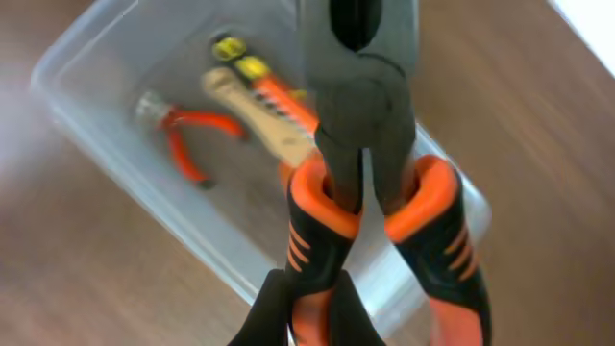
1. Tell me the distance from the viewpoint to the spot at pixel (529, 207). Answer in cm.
36.4
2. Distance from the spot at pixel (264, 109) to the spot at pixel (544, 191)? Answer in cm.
34.0
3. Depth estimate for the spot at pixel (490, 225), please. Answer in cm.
35.8
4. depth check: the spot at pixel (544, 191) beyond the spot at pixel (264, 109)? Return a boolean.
True
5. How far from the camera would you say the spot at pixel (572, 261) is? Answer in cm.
36.8
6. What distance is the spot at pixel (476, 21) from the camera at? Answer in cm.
36.0
